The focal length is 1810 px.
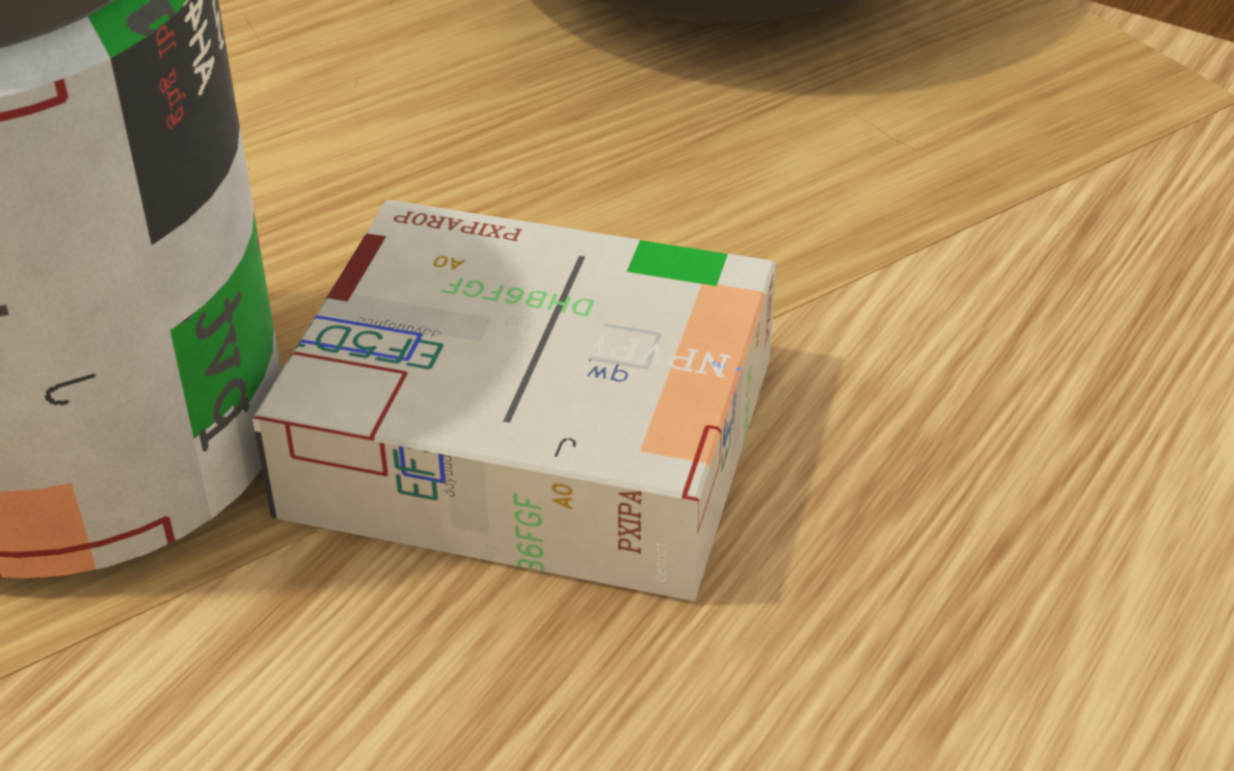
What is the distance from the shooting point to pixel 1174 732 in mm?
330

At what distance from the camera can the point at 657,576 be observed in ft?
1.148

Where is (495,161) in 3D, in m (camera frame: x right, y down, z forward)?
(-0.031, -0.058, 0.464)

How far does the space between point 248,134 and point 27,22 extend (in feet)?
0.633

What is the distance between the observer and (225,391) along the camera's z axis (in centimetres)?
35.0

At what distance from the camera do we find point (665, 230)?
0.442 m

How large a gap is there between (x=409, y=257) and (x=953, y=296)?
0.129 metres

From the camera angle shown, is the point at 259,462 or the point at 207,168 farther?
the point at 259,462

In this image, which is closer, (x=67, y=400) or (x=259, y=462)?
(x=67, y=400)

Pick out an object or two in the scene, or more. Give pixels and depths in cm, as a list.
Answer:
- box (523,396): 35.4 cm

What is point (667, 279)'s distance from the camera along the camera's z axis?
381 mm

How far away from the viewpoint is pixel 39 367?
317 mm

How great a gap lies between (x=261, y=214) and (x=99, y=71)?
0.158 metres

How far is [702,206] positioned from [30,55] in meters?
0.200

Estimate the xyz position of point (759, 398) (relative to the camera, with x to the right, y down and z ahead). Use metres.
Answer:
(0.031, 0.003, 0.397)

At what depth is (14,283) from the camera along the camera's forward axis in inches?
11.98

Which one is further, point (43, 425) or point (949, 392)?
point (949, 392)

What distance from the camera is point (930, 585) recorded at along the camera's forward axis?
356mm
